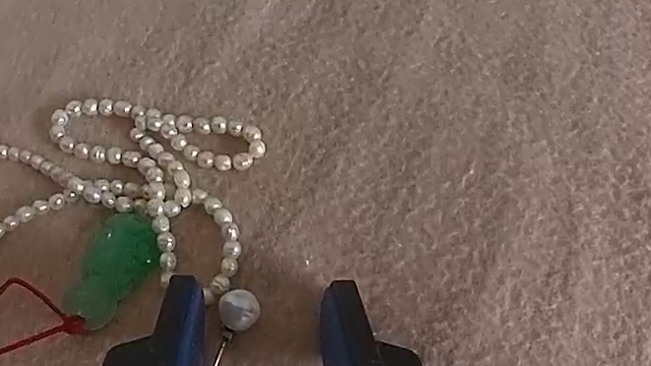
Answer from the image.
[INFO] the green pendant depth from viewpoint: 13.7cm
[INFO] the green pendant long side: 2.8cm
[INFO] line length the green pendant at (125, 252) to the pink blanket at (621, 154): 12.8cm
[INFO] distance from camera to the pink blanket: 13.7cm
